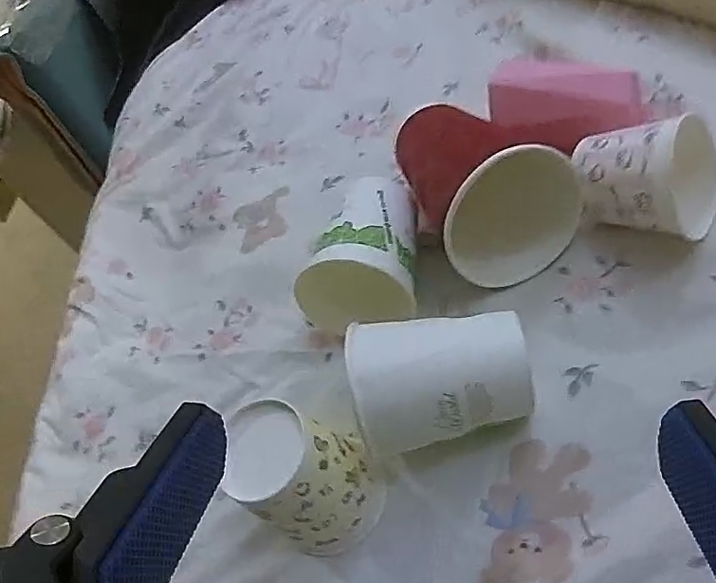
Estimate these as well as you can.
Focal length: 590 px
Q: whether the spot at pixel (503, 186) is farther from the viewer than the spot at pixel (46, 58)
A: no
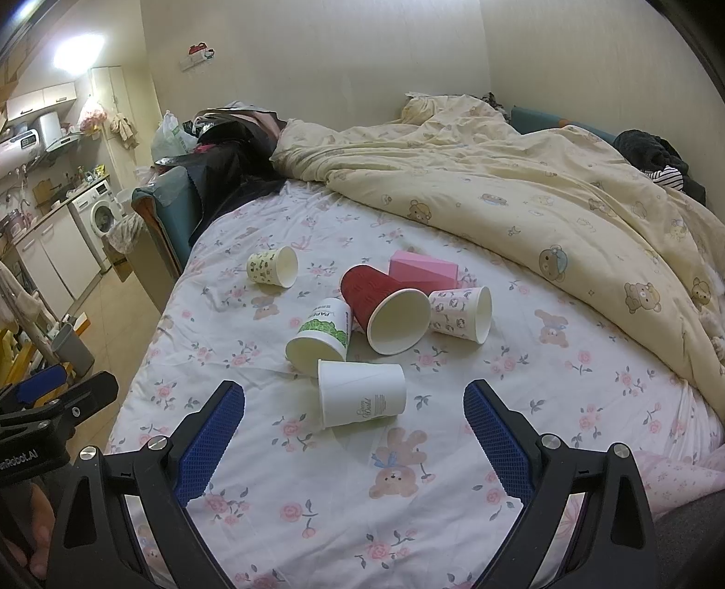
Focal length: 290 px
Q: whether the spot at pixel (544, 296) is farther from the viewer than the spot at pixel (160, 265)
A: no
